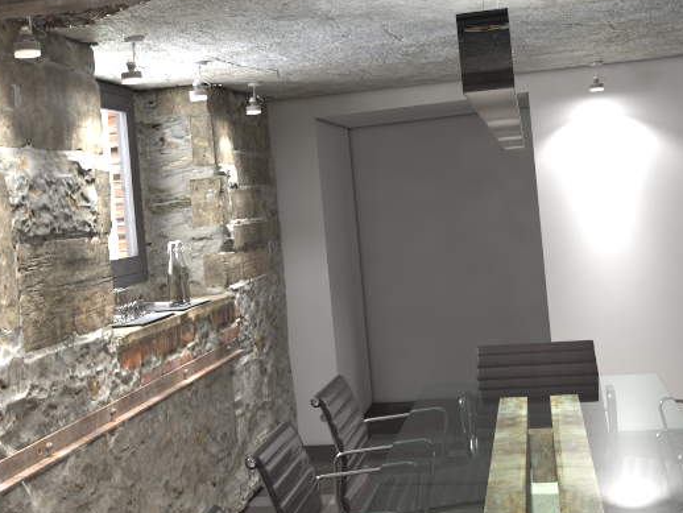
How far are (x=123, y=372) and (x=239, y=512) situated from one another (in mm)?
1771

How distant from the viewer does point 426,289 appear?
335 inches

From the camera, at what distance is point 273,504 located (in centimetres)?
314

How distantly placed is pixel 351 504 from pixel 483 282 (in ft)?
15.0

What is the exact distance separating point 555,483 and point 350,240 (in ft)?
16.8

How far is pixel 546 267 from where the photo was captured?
702cm

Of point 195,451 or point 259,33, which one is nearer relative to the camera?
point 259,33

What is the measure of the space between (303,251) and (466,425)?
339 cm

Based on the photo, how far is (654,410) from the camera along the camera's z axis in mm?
3983

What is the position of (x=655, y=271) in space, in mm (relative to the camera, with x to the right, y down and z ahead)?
(1810, 78, 6927)

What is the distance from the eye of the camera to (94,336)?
4.07m

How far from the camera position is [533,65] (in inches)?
260

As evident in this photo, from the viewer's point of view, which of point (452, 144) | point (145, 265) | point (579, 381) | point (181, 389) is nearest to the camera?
point (579, 381)

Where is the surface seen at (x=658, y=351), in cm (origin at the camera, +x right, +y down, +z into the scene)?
(182, 54, 695)

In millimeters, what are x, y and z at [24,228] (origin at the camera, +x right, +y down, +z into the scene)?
(-977, -84, 3547)

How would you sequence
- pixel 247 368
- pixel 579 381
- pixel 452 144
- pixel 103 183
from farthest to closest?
pixel 452 144
pixel 247 368
pixel 579 381
pixel 103 183

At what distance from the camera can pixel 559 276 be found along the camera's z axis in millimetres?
7013

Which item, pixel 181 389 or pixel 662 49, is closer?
pixel 181 389

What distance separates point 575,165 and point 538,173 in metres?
0.22

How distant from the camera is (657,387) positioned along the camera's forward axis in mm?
4418

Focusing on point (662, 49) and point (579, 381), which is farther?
point (662, 49)

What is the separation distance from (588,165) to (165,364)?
320 cm

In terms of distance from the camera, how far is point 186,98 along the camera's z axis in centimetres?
589
